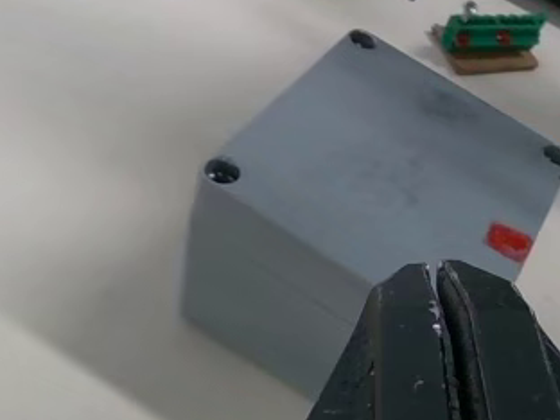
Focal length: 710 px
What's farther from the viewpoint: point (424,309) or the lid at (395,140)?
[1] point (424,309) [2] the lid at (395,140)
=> 2
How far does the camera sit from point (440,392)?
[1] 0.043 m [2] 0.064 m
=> 2
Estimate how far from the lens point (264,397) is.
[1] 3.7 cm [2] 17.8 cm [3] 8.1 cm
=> 2
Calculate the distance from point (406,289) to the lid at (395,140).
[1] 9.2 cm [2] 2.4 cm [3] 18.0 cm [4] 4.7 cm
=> 1
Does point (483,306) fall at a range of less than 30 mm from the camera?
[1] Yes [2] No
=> 2
